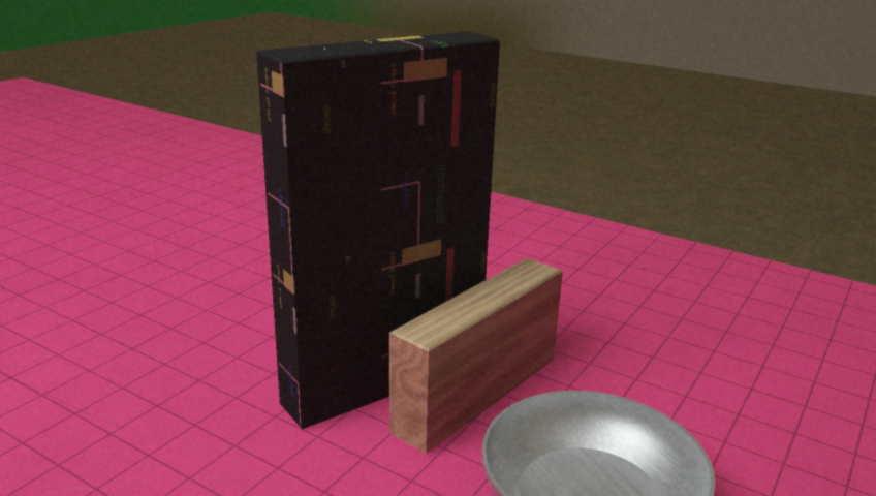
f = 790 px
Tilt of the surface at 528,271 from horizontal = 0 degrees
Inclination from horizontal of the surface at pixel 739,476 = 0 degrees
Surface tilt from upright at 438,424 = 0 degrees
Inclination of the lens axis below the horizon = 25 degrees
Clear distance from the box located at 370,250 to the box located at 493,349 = 0.2 in
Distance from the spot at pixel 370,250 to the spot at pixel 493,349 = 2.6 in
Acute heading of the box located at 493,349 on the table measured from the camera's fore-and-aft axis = 40 degrees
